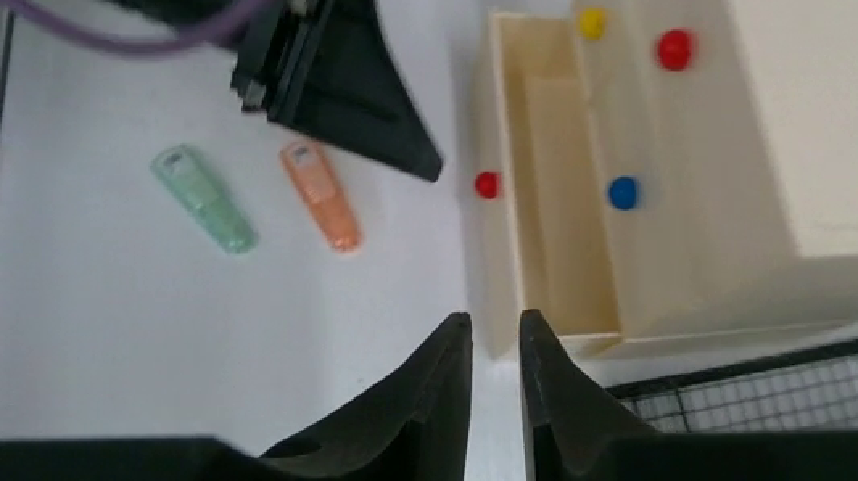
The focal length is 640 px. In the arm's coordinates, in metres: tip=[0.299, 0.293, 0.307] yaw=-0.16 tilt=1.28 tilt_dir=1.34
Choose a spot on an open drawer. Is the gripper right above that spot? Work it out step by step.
Open drawer: at (548, 176)
Going straight down, the gripper lands at: (403, 443)
Error right in the image ≈ 0.094 m
Error up in the image ≈ 0.192 m
Image right, in the arm's axes = (cos(yaw), sin(yaw)) = (cos(-0.16), sin(-0.16)) = (0.987, -0.159)
Image up, in the arm's axes = (-sin(yaw), cos(yaw)) = (0.159, 0.987)
Move = error right · image right + error up · image up = 0.094 · (0.987, -0.159) + 0.192 · (0.159, 0.987) = (0.123, 0.175) m
New position = tip + move = (0.299, 0.293) + (0.123, 0.175) = (0.422, 0.468) m
Length of the move = √(0.123² + 0.175²) = 0.214 m
Lined up (within 0.02 m)? 0.214 ≥ 0.02, so no
